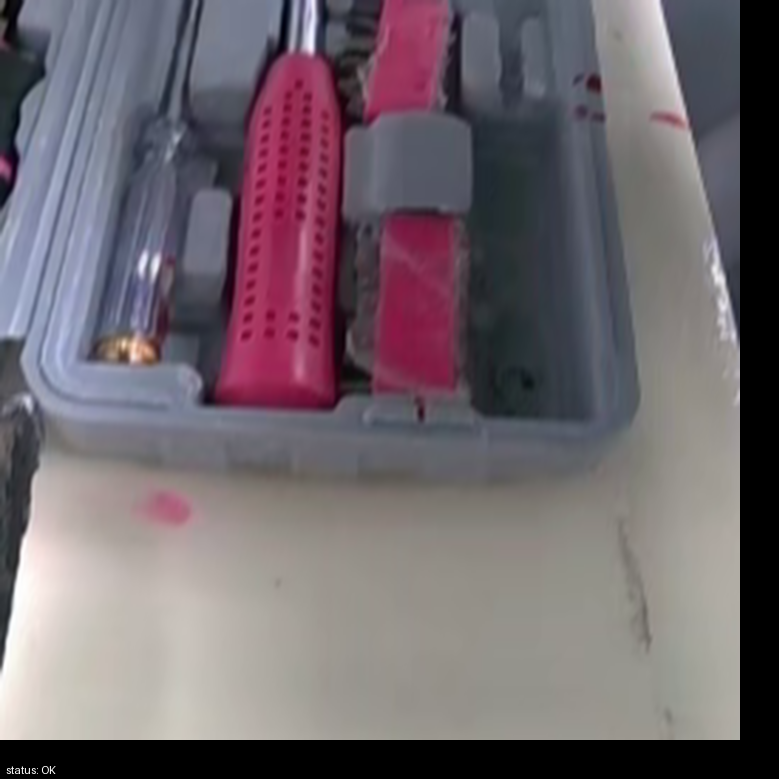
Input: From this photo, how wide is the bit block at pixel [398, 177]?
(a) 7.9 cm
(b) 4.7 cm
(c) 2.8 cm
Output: (c) 2.8 cm
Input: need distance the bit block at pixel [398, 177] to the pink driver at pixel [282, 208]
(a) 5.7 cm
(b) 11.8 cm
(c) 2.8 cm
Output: (c) 2.8 cm
